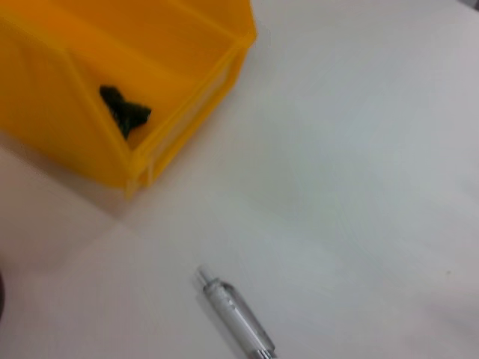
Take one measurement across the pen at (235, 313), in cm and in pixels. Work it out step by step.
Real size ≈ 1.6 cm
Edge pixels: (224, 322), (247, 305)
Size in pixels = √((247 - 224)² + (322 - 305)²) = 29 px
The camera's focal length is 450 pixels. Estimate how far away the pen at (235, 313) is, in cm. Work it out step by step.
Distance from the camera = focal length · real size / size in pixels = 450 · 1.6 / 29 = 24.8 cm
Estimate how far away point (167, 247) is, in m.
0.269
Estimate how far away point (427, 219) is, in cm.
32.6
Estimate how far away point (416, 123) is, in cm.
37.7
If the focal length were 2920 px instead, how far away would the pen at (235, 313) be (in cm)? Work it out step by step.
Distance from the camera = focal length · real size / size in pixels = 2920 · 1.6 / 29 = 161.1 cm
